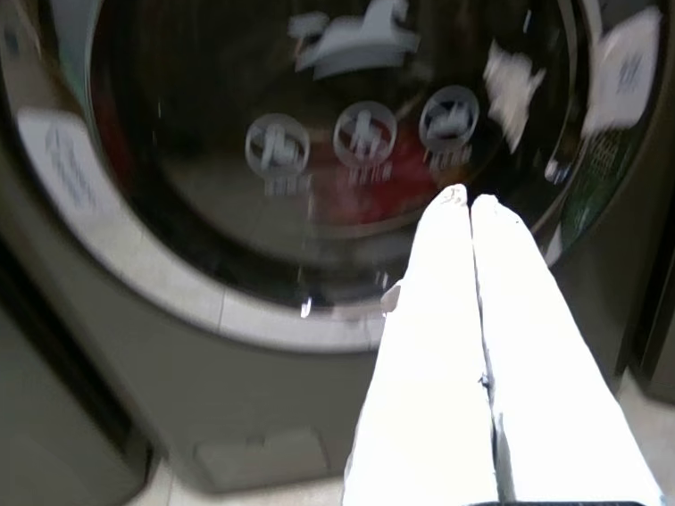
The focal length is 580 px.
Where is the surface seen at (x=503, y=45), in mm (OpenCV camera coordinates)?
(139, -175, 473)

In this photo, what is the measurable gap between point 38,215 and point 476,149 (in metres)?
0.400

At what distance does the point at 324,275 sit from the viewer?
0.641 m

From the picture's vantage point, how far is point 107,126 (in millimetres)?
505

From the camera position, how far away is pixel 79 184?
53.1 cm

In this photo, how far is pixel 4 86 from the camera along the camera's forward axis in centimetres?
47.4

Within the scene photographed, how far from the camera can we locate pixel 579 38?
46.8cm

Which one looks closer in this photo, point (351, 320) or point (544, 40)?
point (544, 40)

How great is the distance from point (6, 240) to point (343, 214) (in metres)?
0.317

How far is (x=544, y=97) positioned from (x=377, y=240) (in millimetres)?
219

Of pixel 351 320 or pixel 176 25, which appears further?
pixel 351 320

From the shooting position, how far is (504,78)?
1.614 ft

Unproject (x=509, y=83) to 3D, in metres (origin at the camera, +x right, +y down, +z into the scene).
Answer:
(0.152, -0.150, 0.496)

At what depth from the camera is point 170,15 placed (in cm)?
45.6

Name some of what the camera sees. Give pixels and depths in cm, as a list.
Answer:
- red laundry (380, 184): 56.3 cm

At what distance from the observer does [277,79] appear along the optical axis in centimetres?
49.1

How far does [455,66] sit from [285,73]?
14.3 centimetres
